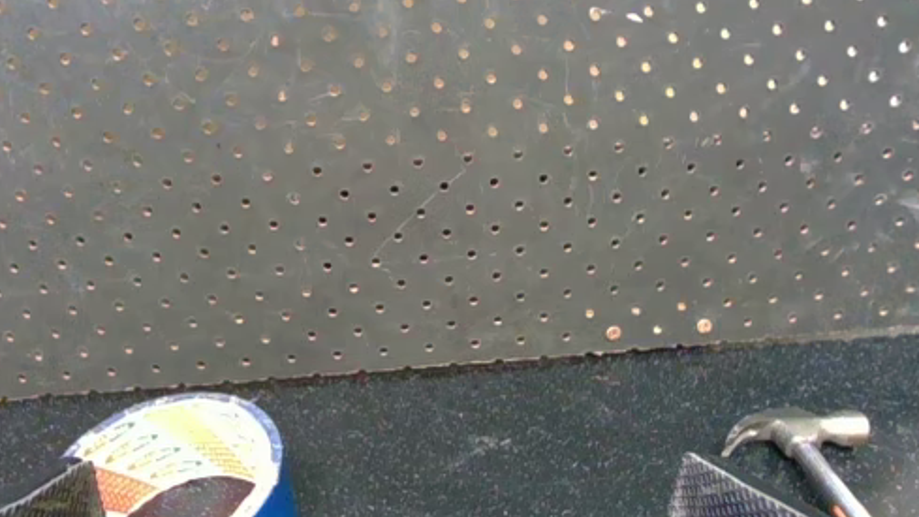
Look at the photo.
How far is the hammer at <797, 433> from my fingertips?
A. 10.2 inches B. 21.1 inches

A

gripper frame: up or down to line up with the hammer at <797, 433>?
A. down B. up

A

